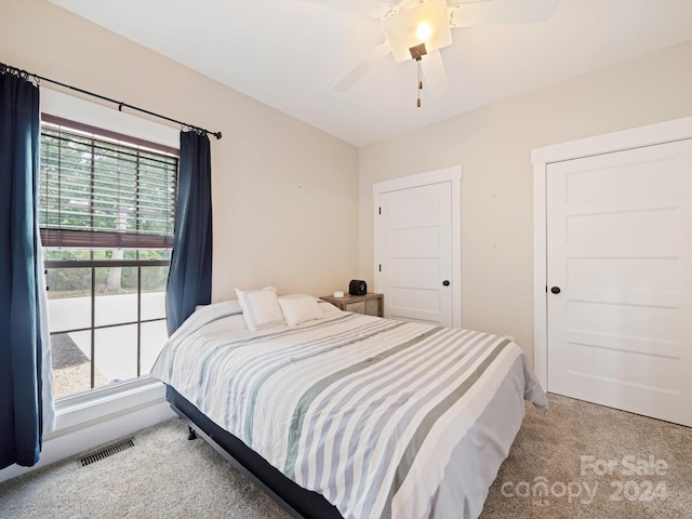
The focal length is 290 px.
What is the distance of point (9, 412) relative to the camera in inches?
59.6

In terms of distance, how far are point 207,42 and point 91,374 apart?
8.22 feet

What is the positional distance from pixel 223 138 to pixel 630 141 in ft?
11.0

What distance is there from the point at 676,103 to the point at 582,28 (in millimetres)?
960

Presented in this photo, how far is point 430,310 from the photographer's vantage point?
3373 mm

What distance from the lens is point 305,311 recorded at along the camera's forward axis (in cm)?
254

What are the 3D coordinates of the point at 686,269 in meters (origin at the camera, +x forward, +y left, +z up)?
(2.12, -2.50, -0.08)

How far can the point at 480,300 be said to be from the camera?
302cm

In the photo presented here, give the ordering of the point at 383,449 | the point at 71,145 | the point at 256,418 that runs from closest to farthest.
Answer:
the point at 383,449
the point at 256,418
the point at 71,145

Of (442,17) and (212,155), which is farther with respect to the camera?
(212,155)

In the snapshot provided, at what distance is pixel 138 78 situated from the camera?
2115 millimetres

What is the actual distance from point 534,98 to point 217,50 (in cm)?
277

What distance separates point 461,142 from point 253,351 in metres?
2.91

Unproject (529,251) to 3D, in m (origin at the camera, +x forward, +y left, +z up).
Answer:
(2.73, -1.73, 0.08)

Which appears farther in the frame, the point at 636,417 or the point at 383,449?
the point at 636,417

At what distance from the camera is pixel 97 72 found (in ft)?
6.37

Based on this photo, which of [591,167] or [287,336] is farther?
[591,167]

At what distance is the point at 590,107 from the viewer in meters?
2.44

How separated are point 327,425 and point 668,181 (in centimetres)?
298

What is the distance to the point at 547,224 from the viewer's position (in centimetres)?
264

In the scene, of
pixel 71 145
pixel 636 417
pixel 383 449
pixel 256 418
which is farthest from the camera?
pixel 636 417

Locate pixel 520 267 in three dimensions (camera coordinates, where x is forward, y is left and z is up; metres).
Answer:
(2.77, -1.68, -0.08)

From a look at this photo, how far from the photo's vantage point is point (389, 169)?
3.72 metres
